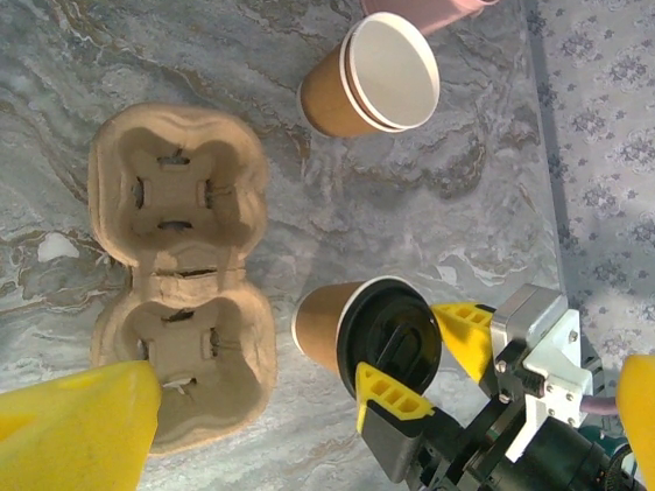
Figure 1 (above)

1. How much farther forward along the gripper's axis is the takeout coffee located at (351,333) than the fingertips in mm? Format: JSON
{"answer_mm": 172}
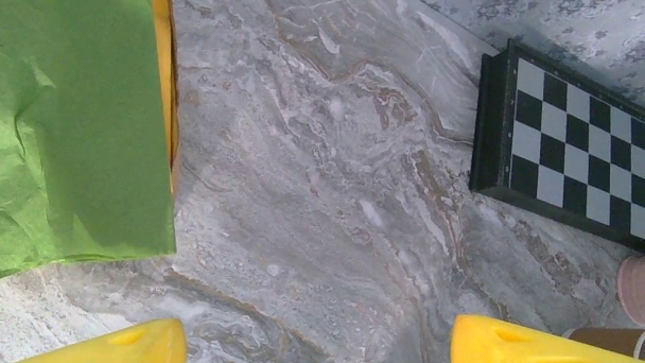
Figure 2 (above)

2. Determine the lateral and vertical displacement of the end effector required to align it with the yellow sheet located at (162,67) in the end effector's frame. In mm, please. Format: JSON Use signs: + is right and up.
{"right_mm": -114, "up_mm": 16}
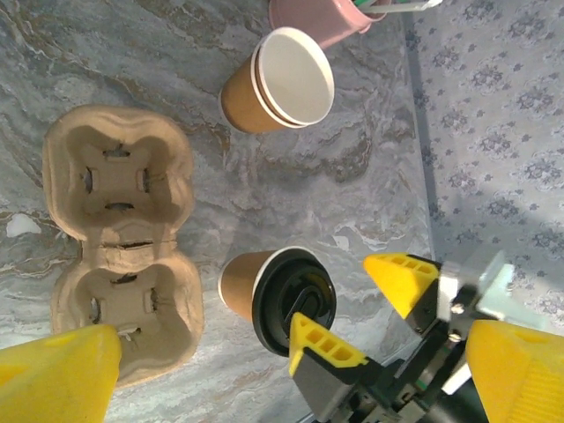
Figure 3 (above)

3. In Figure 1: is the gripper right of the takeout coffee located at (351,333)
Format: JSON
{"answer": true}
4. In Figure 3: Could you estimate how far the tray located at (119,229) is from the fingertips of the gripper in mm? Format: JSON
{"answer_mm": 211}
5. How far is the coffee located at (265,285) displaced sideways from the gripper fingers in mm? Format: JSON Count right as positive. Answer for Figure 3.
{"right_mm": -20}
